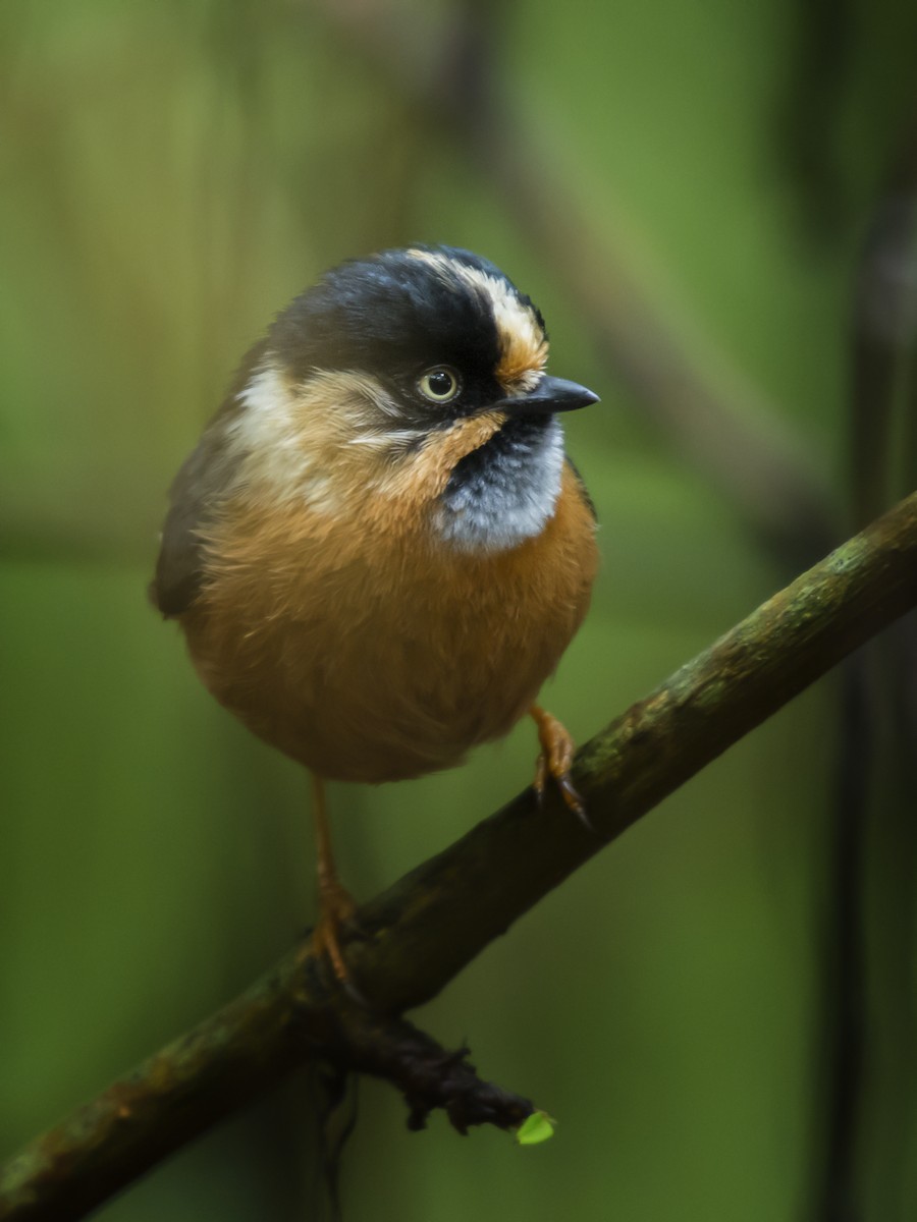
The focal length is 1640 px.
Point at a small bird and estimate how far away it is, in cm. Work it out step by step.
Location: (383, 533)
Endpoints: (340, 979), (420, 245)
Span in pixels = sqrt((420 - 340)^2 + (979 - 245)^2) = 738 px
Physical span: about 7.6 cm
Distance from the camera = focal length * physical span / span in pixels = 1640 * 7.6 / 738 = 16.9 cm
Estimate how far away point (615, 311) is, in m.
0.182
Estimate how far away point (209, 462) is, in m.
0.181
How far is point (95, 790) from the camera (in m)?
0.197
